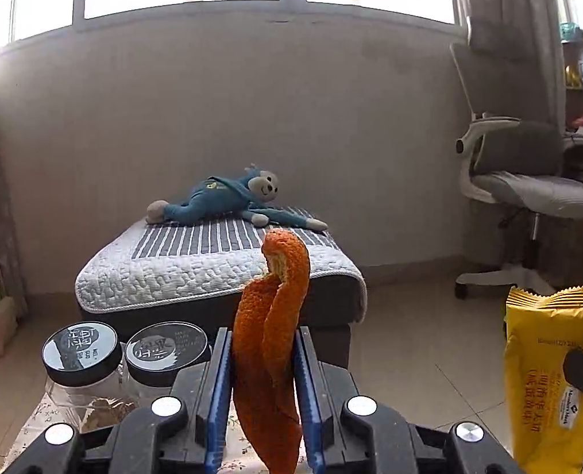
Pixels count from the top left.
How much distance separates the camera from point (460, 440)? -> 6.4cm
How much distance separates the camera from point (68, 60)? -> 95.1cm
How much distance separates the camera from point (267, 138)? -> 118.3cm
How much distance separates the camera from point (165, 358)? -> 32.5cm
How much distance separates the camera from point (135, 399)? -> 31.7cm
